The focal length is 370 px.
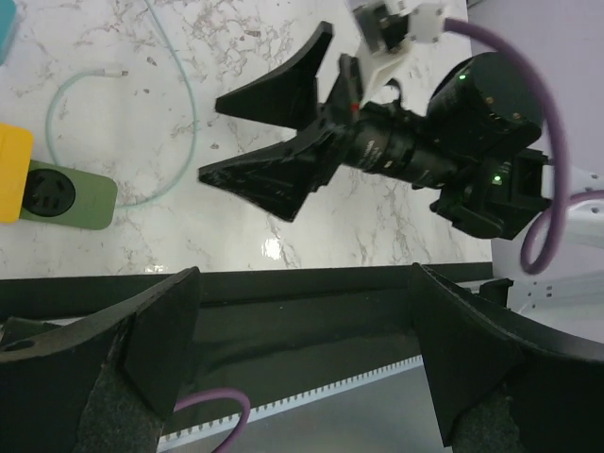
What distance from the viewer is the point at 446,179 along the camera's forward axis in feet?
1.042

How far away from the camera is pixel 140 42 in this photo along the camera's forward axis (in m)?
0.371

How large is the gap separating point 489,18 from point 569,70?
25.9cm

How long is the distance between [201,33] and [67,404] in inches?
17.33

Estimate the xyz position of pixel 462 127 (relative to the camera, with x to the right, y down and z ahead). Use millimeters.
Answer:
(113, -72, 267)

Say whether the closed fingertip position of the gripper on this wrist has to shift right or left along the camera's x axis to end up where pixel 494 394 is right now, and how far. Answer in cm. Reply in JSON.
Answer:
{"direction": "right", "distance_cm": 4.4}

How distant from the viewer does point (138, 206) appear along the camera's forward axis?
0.353 metres

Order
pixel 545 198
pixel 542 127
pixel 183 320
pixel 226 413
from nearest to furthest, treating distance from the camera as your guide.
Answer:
pixel 183 320, pixel 542 127, pixel 545 198, pixel 226 413

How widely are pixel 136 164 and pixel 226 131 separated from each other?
11.1 centimetres

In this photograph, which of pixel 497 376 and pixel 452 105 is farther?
pixel 452 105

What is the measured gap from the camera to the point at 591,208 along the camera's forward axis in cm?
30.6

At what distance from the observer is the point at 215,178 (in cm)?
28.3

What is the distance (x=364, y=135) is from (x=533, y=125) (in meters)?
0.114

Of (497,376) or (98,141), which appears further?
(98,141)

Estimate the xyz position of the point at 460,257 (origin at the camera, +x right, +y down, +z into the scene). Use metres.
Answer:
(0.309, 0.060, 0.746)

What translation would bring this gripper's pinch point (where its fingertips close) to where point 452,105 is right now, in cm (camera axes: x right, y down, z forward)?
(10.5, -10.6, 11.3)

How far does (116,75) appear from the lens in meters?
0.353

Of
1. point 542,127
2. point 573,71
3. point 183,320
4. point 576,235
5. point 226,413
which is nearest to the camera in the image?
point 183,320

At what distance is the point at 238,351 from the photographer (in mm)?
402

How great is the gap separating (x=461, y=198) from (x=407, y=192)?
0.337 metres

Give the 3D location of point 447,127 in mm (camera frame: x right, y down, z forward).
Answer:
(105, -75, 276)

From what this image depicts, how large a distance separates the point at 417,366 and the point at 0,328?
0.552 metres

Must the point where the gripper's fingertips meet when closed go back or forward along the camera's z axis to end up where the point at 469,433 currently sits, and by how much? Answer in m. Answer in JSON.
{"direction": "back", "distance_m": 0.054}

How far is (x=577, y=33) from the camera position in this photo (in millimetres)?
789

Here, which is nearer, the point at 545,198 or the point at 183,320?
the point at 183,320

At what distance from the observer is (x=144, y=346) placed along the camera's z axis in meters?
0.097

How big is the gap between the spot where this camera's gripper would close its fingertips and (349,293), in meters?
0.391
